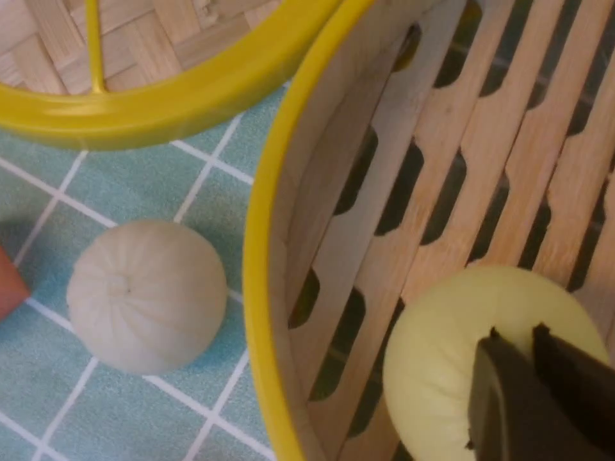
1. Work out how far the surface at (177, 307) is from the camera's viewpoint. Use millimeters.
Maybe 171 millimeters.
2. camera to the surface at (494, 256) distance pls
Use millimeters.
Estimated at 173 millimeters.
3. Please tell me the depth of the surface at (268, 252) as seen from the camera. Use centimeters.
It's 14.7 centimeters away.
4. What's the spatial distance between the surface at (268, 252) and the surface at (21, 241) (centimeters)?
Approximately 12.6 centimeters.
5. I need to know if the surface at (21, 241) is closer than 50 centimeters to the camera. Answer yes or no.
Yes.
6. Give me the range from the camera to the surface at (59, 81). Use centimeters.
Its depth is about 21.5 centimeters.
